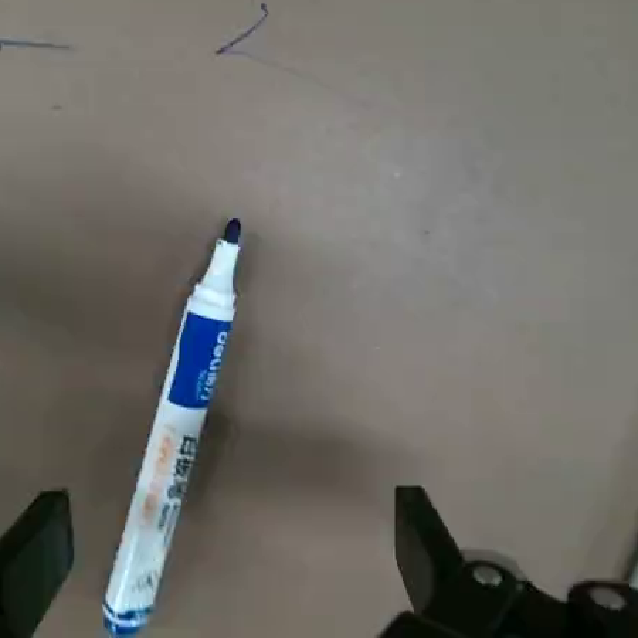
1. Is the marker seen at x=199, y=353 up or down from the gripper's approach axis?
Up
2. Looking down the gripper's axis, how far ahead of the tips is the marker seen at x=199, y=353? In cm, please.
1.3 cm
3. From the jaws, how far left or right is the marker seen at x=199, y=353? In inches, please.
Left: 0.5 in
